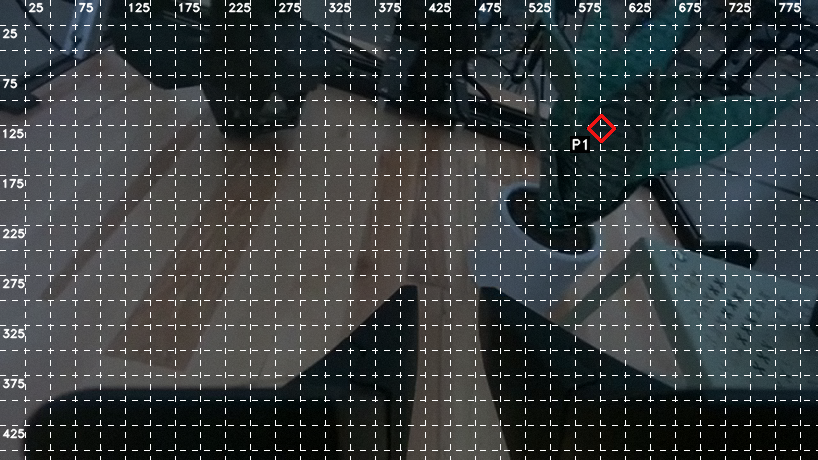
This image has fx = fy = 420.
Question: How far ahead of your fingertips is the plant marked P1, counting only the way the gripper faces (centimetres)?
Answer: About 14.8 cm

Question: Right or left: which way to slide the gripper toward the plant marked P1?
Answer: Right

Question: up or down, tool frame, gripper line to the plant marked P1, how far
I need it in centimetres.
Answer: Up: 3.0 cm

